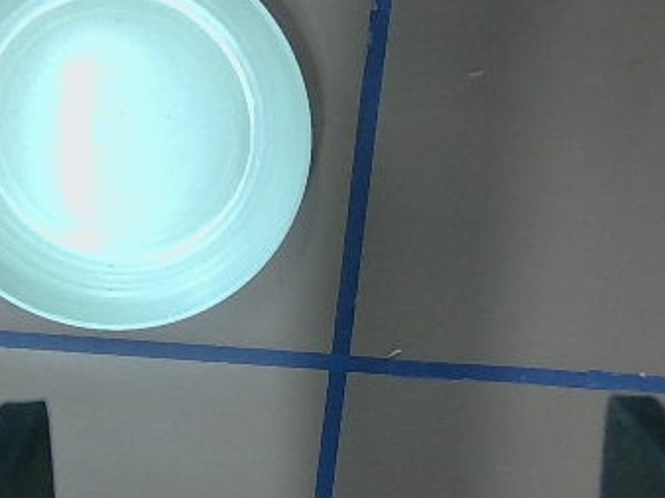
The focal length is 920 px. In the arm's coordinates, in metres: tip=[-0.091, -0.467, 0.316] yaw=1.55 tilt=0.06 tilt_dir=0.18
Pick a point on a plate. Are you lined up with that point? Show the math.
Plate: pixel (107, 107)
Spot straight below the gripper: (290, 114)
Error right in the picture ≈ -0.090 m
Error up in the picture ≈ 0.003 m
Picture right, in the arm's axes = (cos(yaw), sin(yaw)) = (cos(1.55), sin(1.55)) = (0.021, 1.000)
Picture up, in the arm's axes = (-sin(yaw), cos(yaw)) = (-1.000, 0.021)
Move = error right * picture right + error up * picture up = -0.090 * (0.021, 1.000) + 0.003 * (-1.000, 0.021) = (-0.005, -0.090) m
Target = tip + move = (-0.091, -0.467) + (-0.005, -0.090) = (-0.096, -0.557) m
Distance to move = sqrt((-0.005)^2 + (-0.090)^2) = 0.090 m
Lined up (within 0.02 m)? 0.090 >= 0.02, so no
